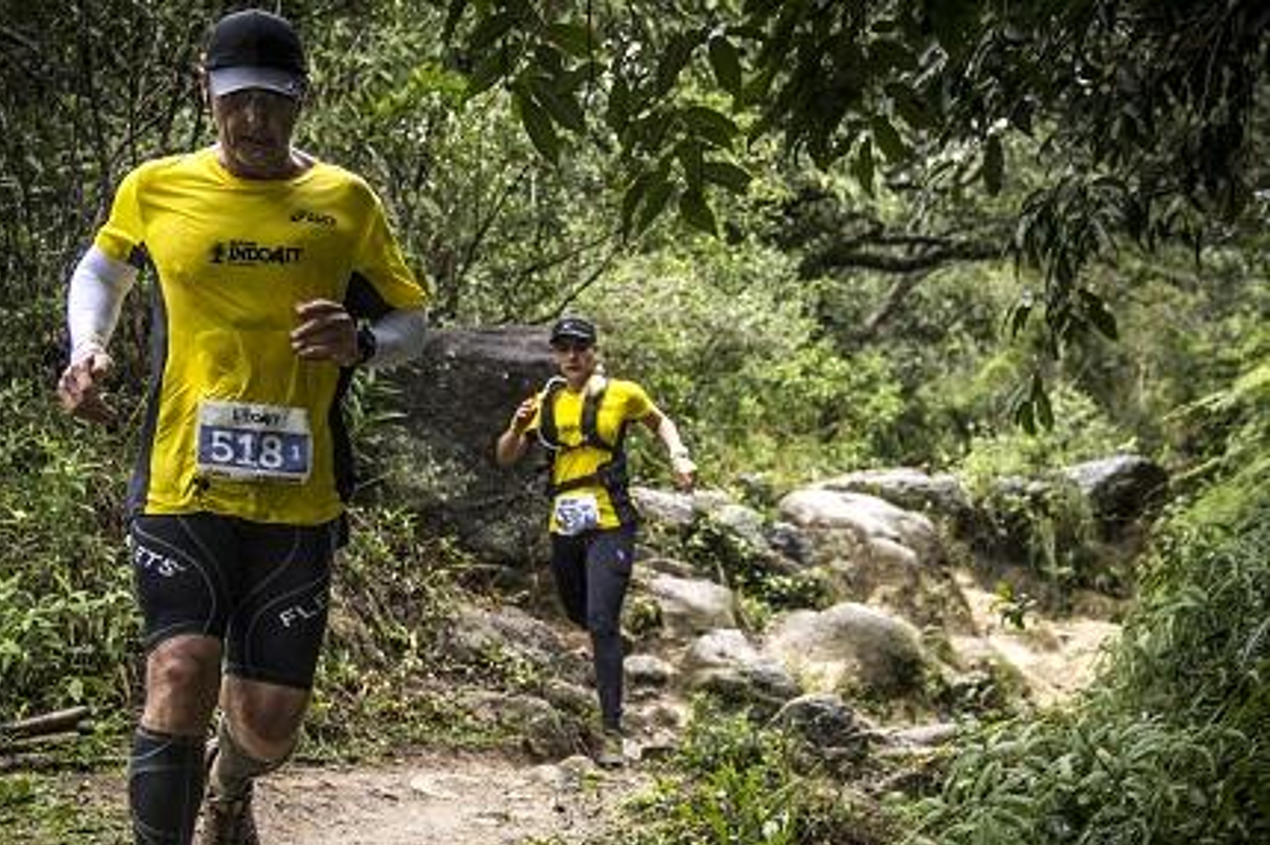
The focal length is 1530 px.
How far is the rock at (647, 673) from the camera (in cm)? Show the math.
Edges: (623, 668), (676, 673)
True size ~ 37.8 cm
Apparent size = sqrt((676 - 623)**2 + (673 - 668)**2) = 53 px
Distance from the camera = focal length * true size / apparent size = 1530 * 37.8 / 53 = 1091.2 cm
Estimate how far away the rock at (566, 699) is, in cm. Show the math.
Edges: (541, 688), (598, 707)
True size ~ 37.7 cm
Apparent size = sqrt((598 - 541)**2 + (707 - 688)**2) = 60 px
Distance from the camera = focal length * true size / apparent size = 1530 * 37.7 / 60 = 961.4 cm
